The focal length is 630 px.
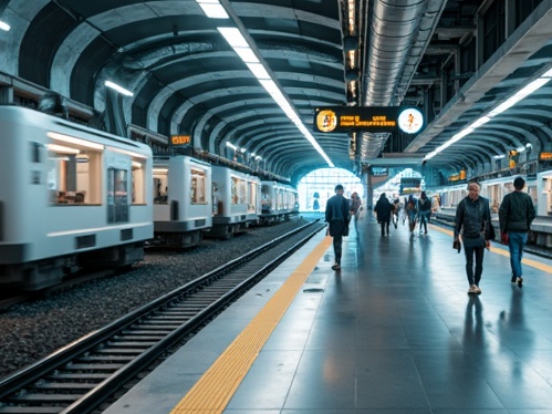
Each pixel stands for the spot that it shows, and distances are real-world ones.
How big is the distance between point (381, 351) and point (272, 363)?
1.01 metres

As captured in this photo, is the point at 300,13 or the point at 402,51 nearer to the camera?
the point at 402,51

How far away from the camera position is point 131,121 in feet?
94.1

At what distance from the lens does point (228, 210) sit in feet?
85.3

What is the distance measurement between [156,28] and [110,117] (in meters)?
4.16

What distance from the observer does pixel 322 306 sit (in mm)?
8345

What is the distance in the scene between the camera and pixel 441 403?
426cm

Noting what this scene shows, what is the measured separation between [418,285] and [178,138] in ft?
77.2

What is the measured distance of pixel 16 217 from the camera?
9459 millimetres

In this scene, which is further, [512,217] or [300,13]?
[300,13]

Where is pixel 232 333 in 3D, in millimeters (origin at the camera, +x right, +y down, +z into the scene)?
(-397, 1280, 6764)

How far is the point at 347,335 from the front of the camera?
6.47 m

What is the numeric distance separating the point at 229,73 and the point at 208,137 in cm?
1273

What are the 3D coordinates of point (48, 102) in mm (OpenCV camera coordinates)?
(-4134, -1986, 12306)

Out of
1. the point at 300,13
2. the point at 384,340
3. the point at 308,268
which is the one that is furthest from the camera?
the point at 300,13

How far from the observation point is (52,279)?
10.7m

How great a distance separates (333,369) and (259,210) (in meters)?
31.2

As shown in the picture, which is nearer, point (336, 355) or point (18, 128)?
point (336, 355)

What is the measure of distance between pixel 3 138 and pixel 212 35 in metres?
14.5

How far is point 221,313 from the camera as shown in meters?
8.25

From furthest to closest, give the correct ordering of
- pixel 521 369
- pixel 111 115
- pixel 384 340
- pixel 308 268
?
pixel 111 115
pixel 308 268
pixel 384 340
pixel 521 369

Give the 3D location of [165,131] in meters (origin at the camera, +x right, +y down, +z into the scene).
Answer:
(-5.44, -3.96, 33.13)

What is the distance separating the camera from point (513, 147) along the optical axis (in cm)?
4902
